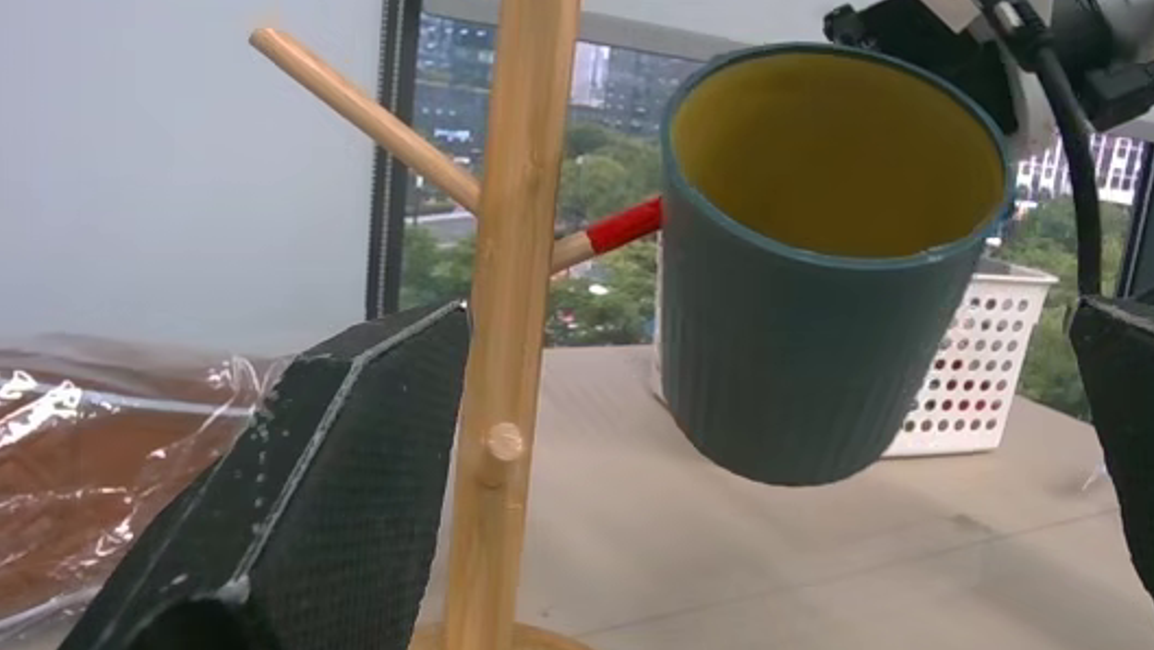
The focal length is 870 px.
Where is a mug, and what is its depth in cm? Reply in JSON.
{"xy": [840, 278], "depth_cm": 17.8}
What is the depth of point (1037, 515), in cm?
54.0
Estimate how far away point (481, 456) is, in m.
0.24
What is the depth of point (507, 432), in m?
0.23
